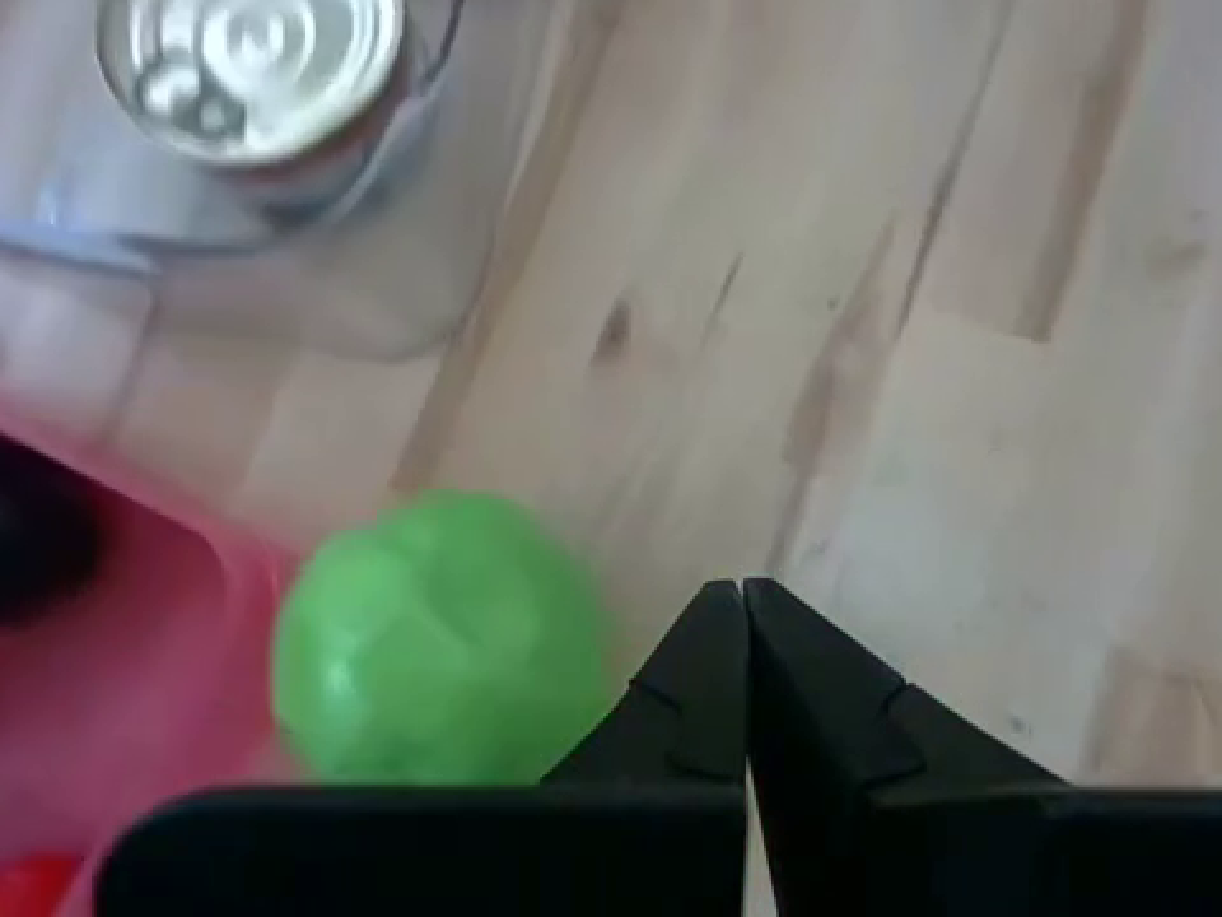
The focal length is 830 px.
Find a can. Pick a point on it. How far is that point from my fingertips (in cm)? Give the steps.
Where the fingertips would meet: at (745, 610), depth: about 11.0 cm
Can: at (263, 85), depth: about 22.5 cm
Forward = object depth - fingertip depth = 22.5 - 11.0 = 11.5 cm
Right of the fingertips: about -12.2 cm
Down from the fingertips: about -12.4 cm
Total distance = sqrt(forward^2 + right^2 + down^2) = sqrt(11.5^2 + (-12.2)^2 + (-12.4)^2) = 20.9 cm
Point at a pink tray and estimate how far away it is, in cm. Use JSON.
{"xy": [31, 729], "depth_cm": 24.3}
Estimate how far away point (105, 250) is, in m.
0.265
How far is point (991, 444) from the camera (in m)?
0.250
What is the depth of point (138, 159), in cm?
26.9
